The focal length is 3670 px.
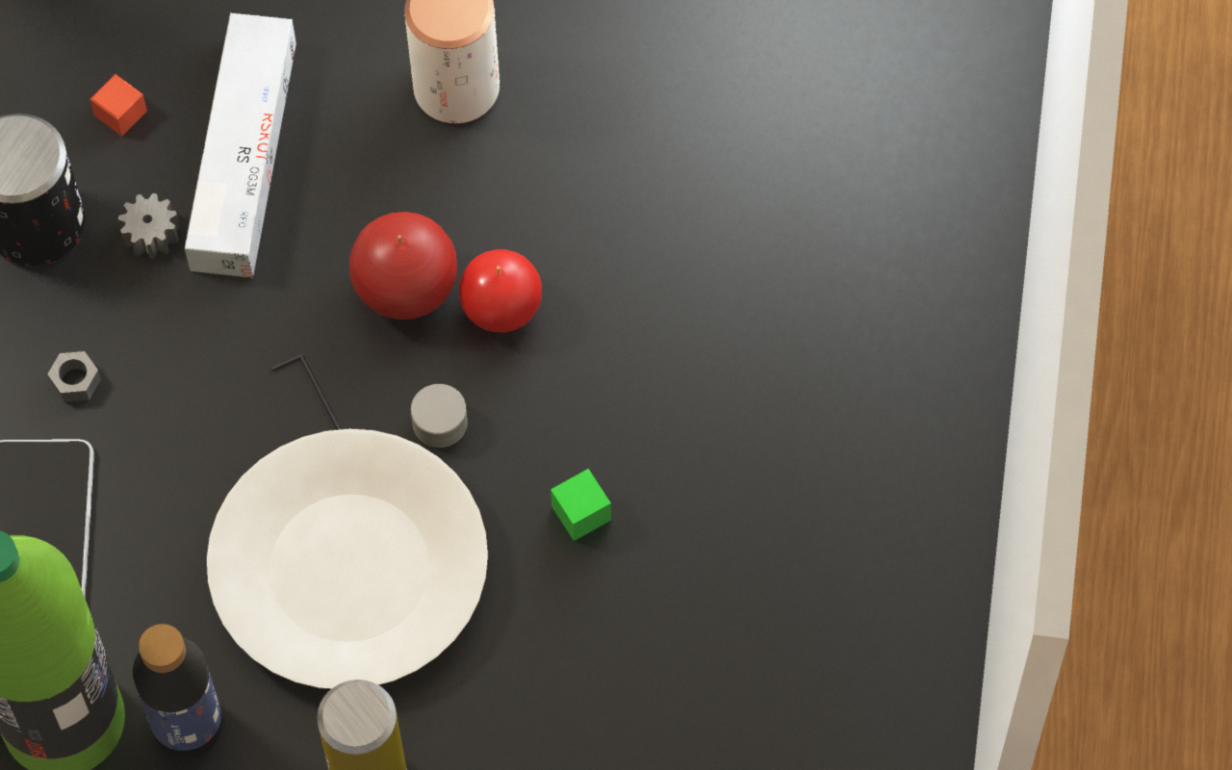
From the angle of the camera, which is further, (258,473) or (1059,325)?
(258,473)

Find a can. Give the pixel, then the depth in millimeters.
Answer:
(453,57), 2713 millimeters

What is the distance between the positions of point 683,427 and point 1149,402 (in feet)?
2.867

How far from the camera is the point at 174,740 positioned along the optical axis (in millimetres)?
2564

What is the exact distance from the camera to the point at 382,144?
2.802m

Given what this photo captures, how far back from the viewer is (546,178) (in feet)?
9.148

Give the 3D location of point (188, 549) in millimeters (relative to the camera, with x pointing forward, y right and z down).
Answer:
(2662, -310, 119)

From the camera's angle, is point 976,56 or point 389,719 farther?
point 976,56

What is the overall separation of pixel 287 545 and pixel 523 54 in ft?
1.453

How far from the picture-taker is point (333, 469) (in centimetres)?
267.5

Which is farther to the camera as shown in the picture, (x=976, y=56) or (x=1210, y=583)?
(x=1210, y=583)

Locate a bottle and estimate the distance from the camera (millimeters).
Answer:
(177, 692), 2490 millimeters

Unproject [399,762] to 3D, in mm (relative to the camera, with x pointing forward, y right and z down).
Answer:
(2529, -149, 260)

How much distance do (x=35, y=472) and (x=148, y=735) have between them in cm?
22.1

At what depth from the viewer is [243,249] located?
2.722 metres

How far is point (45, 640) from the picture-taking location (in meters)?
2.379

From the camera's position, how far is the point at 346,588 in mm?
2644

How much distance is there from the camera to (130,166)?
2.796 meters

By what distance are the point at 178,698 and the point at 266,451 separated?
0.859 ft
